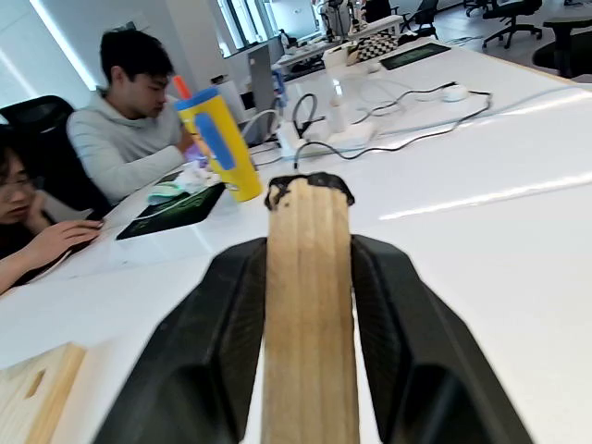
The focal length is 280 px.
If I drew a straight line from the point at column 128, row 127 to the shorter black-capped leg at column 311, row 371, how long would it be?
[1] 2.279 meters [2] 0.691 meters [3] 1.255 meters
3

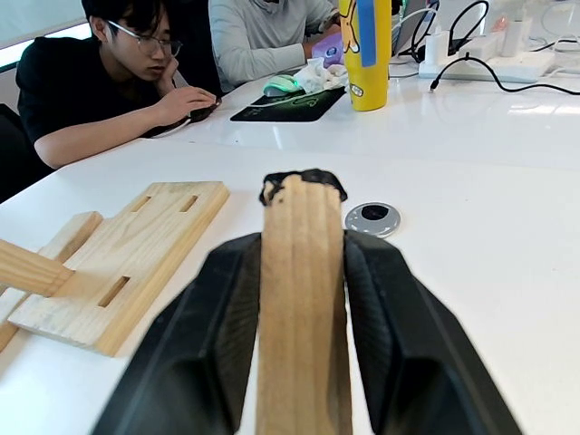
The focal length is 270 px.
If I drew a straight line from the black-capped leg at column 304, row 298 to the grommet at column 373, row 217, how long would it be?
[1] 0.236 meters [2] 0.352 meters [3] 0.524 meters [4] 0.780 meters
1

